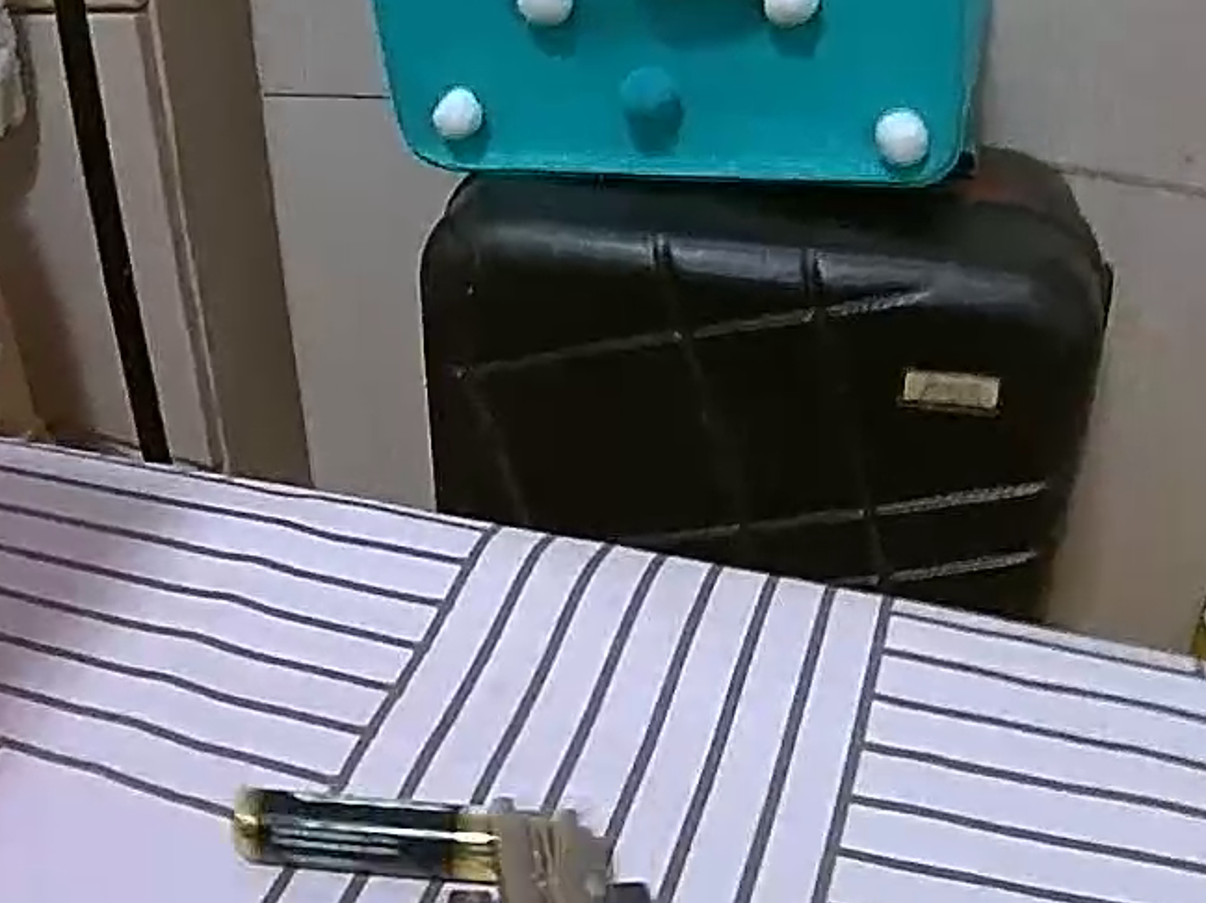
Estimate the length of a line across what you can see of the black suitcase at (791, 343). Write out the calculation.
Real span ≈ 35.1 cm
Edges: (420, 275), (1091, 399)
Span in the image = √((1091 - 420)² + (399 - 275)²) = 682 px
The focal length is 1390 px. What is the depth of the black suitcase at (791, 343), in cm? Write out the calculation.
Distance from the camera = focal length × real span / span in the image = 1390 × 35.1 / 682 = 71.5 cm
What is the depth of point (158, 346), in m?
1.234
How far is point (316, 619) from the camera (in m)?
0.233
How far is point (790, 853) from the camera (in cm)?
19.2
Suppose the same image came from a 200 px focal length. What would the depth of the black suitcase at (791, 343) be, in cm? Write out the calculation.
Distance from the camera = focal length × real span / span in the image = 200 × 35.1 / 682 = 10.3 cm
